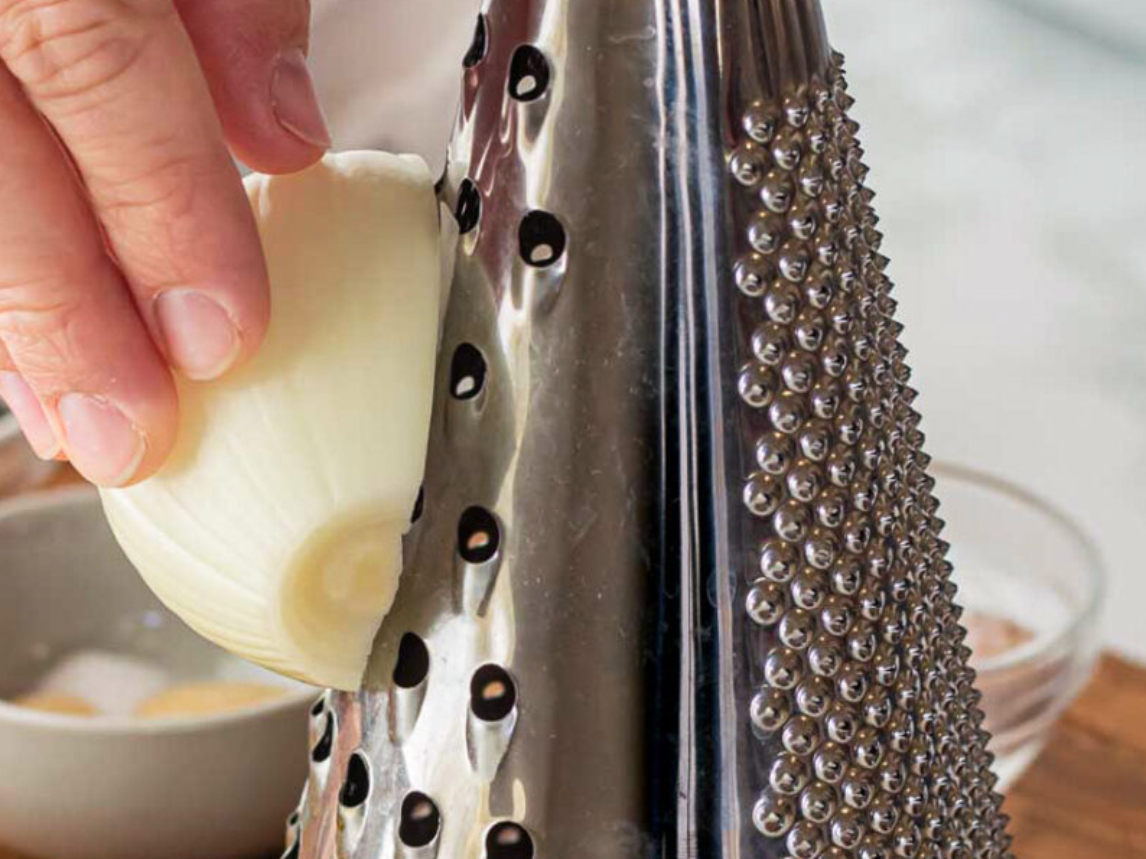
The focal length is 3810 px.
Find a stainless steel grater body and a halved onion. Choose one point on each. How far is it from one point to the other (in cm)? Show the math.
Stainless steel grater body: pixel (651, 765), depth ≈ 45.9 cm
Halved onion: pixel (305, 432), depth ≈ 45.5 cm
Offset in the image plane ≈ 5.8 cm
Depth offset = 45.9 - 45.5 = 0.4 cm
Total distance = sqrt(offset in the image plane^2 + depth offset^2) = sqrt(5.8^2 + 0.4^2) = 5.8 cm
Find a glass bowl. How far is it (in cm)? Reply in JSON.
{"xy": [1021, 608], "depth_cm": 71.2}
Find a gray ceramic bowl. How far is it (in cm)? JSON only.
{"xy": [65, 761], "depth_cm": 62.3}
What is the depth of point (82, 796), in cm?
62.5
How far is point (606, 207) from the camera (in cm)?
45.1
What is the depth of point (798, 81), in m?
0.46
